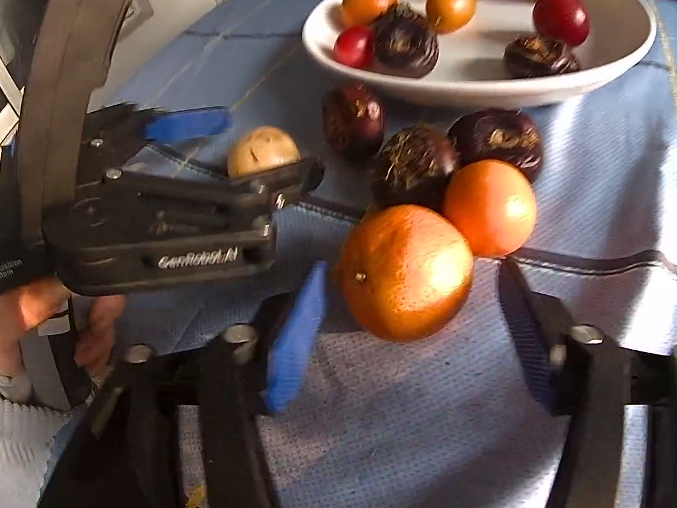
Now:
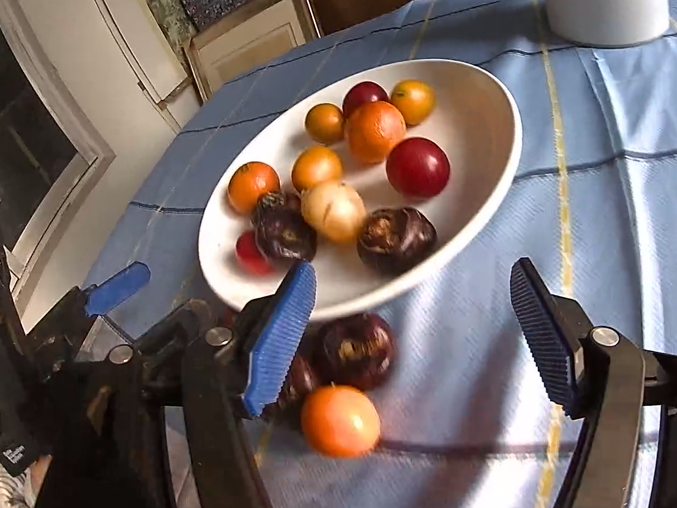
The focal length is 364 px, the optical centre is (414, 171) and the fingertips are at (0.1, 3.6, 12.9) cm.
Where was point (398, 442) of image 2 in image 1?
[538, 249]
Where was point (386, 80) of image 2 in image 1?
out of view
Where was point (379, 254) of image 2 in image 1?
[535, 63]
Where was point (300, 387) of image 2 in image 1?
[440, 165]
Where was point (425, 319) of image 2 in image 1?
[565, 139]
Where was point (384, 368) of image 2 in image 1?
[534, 165]
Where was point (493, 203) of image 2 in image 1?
[625, 64]
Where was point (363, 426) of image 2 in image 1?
[529, 204]
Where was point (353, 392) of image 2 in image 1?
[514, 170]
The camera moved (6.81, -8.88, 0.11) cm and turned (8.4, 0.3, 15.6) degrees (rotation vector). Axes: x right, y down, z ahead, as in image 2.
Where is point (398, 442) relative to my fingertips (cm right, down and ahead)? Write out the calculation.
In image 1: (538, 249)
Lens distortion: too large to triangulate
Depth by eye ≈ 13.6 cm
Right of the camera ≈ -0.8 cm
Down from the camera ≈ 12.7 cm
From the fingertips = (right, down, depth) - fingertips = (-0.8, 12.7, 13.6) - (0.1, 3.6, 12.9) = (-0.9, 9.1, 0.7) cm
Between the fingers? no
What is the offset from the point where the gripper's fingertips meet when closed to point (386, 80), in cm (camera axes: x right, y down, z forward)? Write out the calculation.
In image 1: out of view, so can't triangulate
Depth by eye ≈ 33.5 cm
Right of the camera ≈ -2.7 cm
Down from the camera ≈ -8.6 cm
From the fingertips = (right, down, depth) - fingertips = (-2.7, -8.6, 33.5) - (0.1, 3.6, 12.9) = (-2.8, -12.2, 20.6) cm
Between the fingers? no
